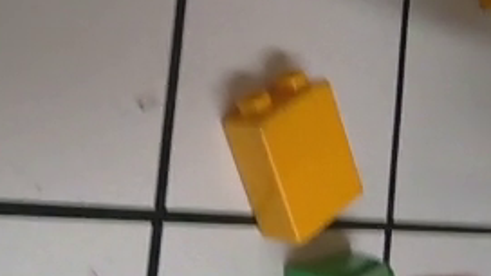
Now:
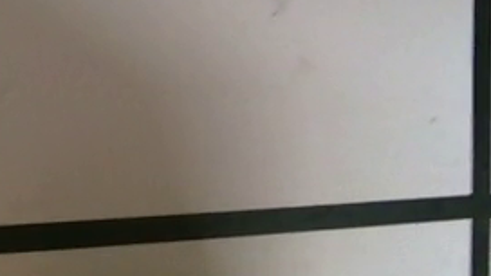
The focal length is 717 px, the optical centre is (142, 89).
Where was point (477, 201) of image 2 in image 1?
[388, 223]
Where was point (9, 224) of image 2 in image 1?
[227, 211]
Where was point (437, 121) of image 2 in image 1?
[377, 184]
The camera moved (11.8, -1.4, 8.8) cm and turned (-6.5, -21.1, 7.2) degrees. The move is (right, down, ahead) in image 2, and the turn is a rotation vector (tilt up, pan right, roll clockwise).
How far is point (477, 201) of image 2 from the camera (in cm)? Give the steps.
Same point in image 1: (388, 223)
Lens distortion: small
With the camera's turn undone = (388, 223) rotated by (6.5, 21.1, -7.2) degrees = (752, 103)
Disparity in x = 752 − 477 = 275 px
Pixels from centre = 752 − 142 = 610 px
Depth = (focal length × move right − pixels from centre × move ahead) ÷ disparity = (717 × 11.8 − 610 × 8.8) ÷ 275 = (8460.6 − 5368) ÷ 275 = 3092.6 ÷ 275 = 11.2 cm
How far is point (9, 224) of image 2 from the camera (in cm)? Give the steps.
Same point in image 1: (227, 211)
Lens distortion: small
With the camera's turn undone = (227, 211) rotated by (6.5, 21.1, -7.2) degrees = (529, 107)
Disparity in x = 529 − 9 = 520 px
Pixels from centre = 529 − 142 = 387 px
Depth = (focal length × move right − pixels from centre × move ahead) ÷ disparity = (717 × 11.8 − 387 × 8.8) ÷ 520 = (8460.6 − 3405.6) ÷ 520 = 5055 ÷ 520 = 9.7 cm
